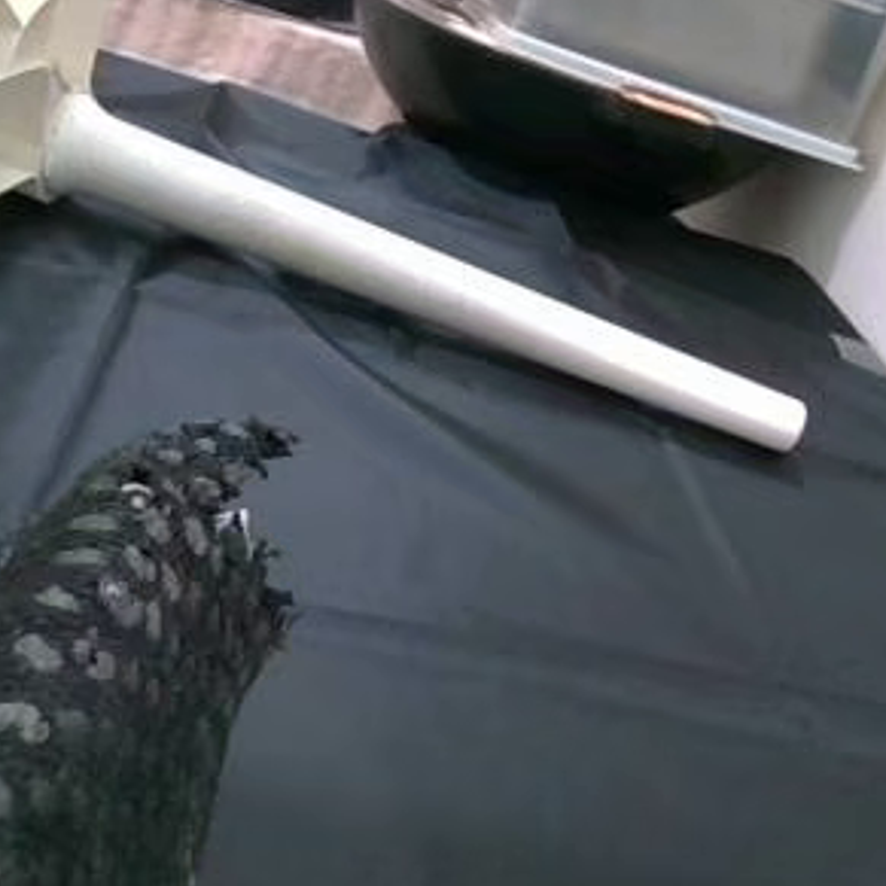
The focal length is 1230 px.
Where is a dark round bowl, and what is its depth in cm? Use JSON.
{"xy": [640, 150], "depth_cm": 84.9}
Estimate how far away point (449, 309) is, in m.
0.547
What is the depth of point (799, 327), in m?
0.771
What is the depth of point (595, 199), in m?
0.884
